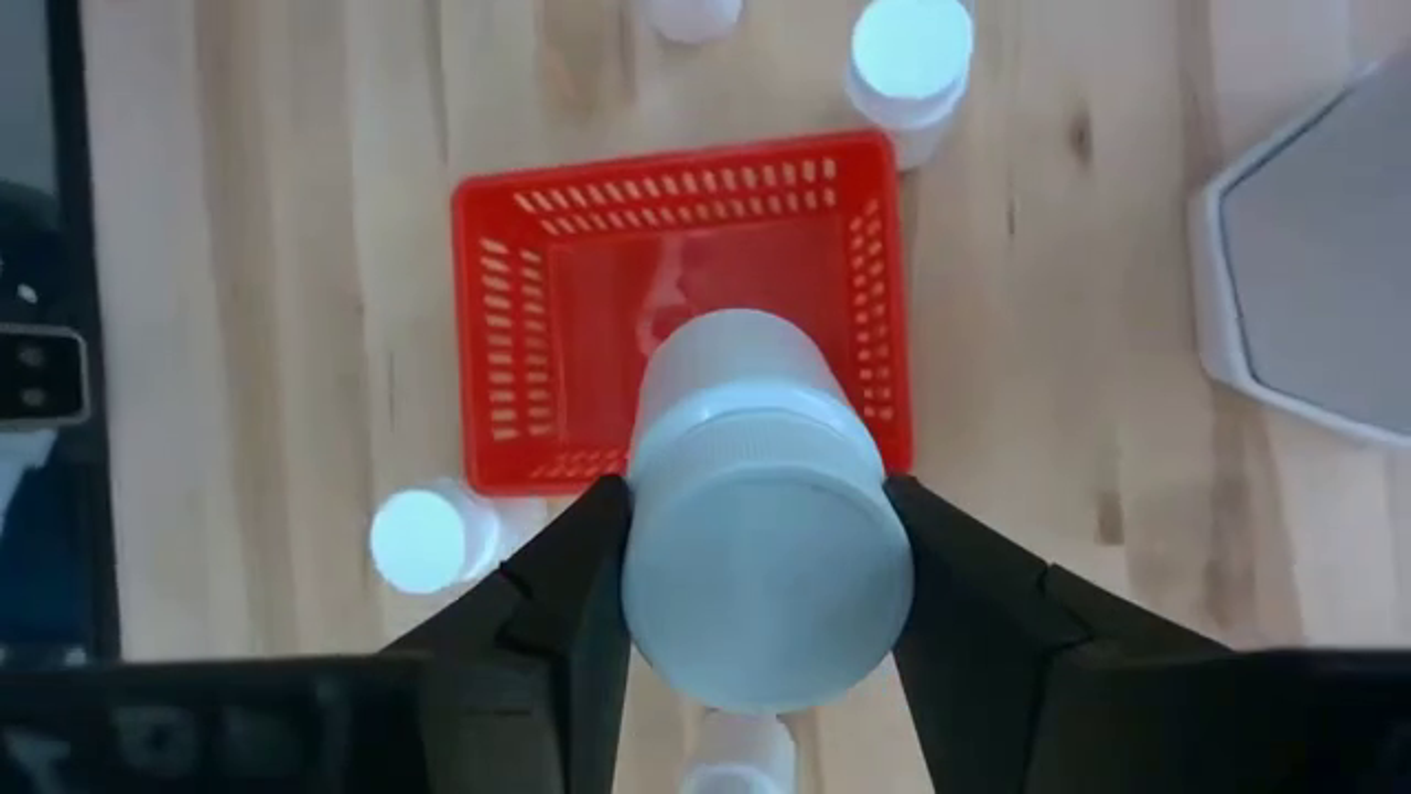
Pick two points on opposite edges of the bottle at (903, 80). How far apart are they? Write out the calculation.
True span ~ 3.6 cm
Opposite edges: (846, 72), (964, 90)
Span in pixels = sqrt((964 - 846)**2 + (90 - 72)**2) = 119 px
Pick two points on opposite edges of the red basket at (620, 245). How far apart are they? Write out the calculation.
True span ~ 15.0 cm
Opposite edges: (458, 329), (903, 300)
Span in pixels = sqrt((903 - 458)**2 + (329 - 300)**2) = 446 px
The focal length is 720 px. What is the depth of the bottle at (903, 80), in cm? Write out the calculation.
Distance = focal length * true span / span in pixels = 720 * 3.6 / 119 = 21.8 cm
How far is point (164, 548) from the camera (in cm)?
35.2
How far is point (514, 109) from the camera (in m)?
0.309
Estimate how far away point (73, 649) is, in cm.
35.2
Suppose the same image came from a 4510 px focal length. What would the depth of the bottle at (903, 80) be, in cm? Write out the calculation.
Distance = focal length * true span / span in pixels = 4510 * 3.6 / 119 = 136.4 cm
